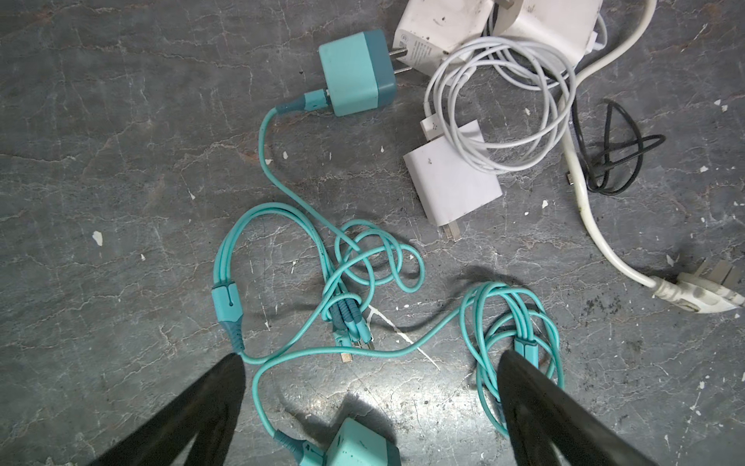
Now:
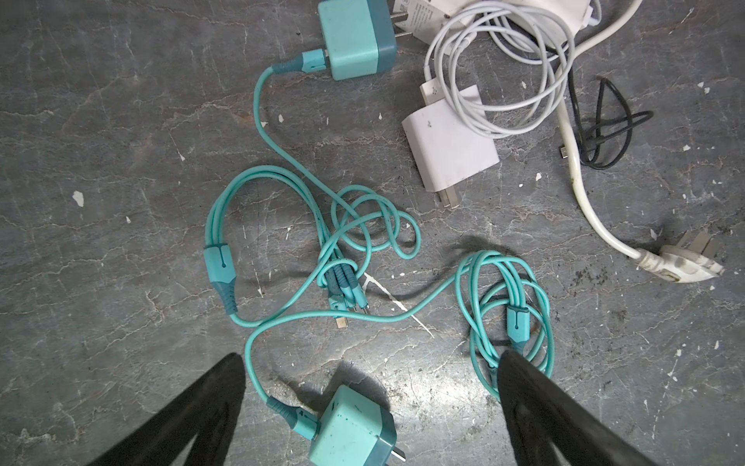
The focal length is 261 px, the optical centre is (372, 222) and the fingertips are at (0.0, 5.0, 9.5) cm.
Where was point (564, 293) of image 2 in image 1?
[575, 323]
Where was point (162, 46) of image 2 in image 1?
[173, 91]
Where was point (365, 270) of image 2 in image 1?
[369, 303]
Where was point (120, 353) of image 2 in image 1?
[136, 386]
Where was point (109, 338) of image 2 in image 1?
[125, 370]
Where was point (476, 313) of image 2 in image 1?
[482, 347]
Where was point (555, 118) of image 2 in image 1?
[560, 146]
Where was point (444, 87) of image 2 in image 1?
[443, 124]
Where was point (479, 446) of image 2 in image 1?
out of view
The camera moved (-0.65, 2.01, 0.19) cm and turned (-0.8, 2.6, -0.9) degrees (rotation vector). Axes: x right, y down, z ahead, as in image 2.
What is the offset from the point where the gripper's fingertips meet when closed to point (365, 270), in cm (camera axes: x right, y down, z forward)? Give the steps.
In image 1: (369, 303)
Lens distortion: small
With the camera's turn undone = (369, 303) rotated by (0.8, -2.6, 0.9) degrees = (356, 299)
Disparity in y = 299 - 270 = 29 px
Pixels from centre = 299 - 222 = 77 px
Depth = (focal length * move down - pixels from centre * move ahead) / disparity = (261 * 2.01 - 77 * 0.19) / 29 = (524.61 - 14.63) / 29 = 509.98 / 29 = 17.6 cm
Right of the camera ~ -0.5 cm
Down from the camera ~ 3.0 cm
From the fingertips = (right, down, depth) - fingertips = (-0.5, 3.0, 17.6) - (0.0, 5.0, 9.5) = (-0.5, -2.0, 8.1) cm
If I closed now, would that point be between the fingertips? no
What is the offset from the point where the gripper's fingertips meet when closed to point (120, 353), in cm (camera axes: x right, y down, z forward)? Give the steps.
In image 1: (136, 386)
Lens distortion: small, but non-square pixels can throw off triangulation
Estimated depth ~ 17.8 cm
Right of the camera ~ -17.2 cm
Down from the camera ~ 8.4 cm
From the fingertips = (right, down, depth) - fingertips = (-17.2, 8.4, 17.8) - (0.0, 5.0, 9.5) = (-17.2, 3.4, 8.3) cm
If I closed now, would that point be between the fingertips? no
